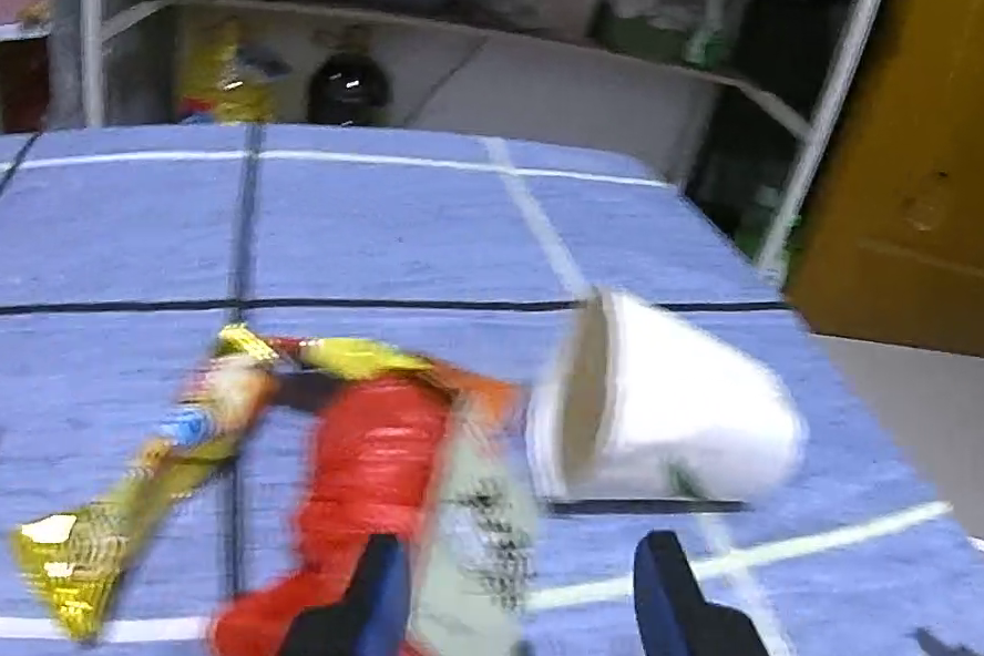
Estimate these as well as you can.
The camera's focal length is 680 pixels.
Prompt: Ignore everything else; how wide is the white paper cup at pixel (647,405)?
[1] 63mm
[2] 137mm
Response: [1]

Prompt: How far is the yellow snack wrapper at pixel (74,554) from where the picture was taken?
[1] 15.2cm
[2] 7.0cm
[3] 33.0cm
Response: [1]

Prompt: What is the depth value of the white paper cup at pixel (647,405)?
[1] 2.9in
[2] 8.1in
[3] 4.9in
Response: [2]

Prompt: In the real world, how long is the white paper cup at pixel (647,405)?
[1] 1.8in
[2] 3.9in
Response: [2]

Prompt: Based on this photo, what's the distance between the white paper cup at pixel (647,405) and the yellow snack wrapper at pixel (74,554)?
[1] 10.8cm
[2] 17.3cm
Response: [2]

